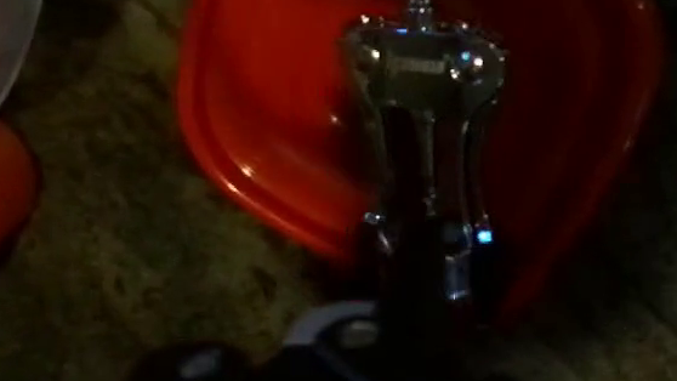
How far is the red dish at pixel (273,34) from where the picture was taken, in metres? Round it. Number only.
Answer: 0.32
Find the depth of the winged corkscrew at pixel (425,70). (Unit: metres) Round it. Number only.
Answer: 0.29
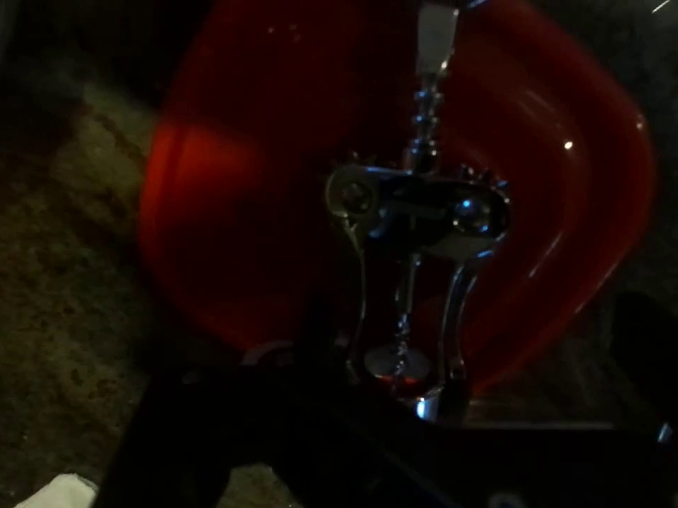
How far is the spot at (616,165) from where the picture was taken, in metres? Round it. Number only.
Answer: 0.16
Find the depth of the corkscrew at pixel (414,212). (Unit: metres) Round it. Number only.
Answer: 0.16
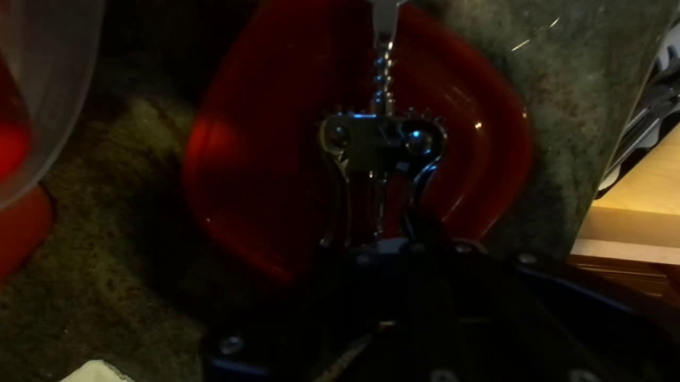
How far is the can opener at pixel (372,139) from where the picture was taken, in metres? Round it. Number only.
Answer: 0.17
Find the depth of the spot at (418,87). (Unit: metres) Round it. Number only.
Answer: 0.18
